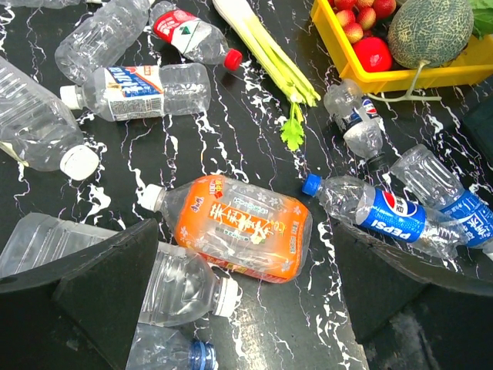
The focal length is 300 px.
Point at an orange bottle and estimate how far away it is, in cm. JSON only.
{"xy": [246, 220], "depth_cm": 33.9}
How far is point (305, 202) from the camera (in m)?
0.448
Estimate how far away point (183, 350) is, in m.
0.313
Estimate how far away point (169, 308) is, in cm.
28.8
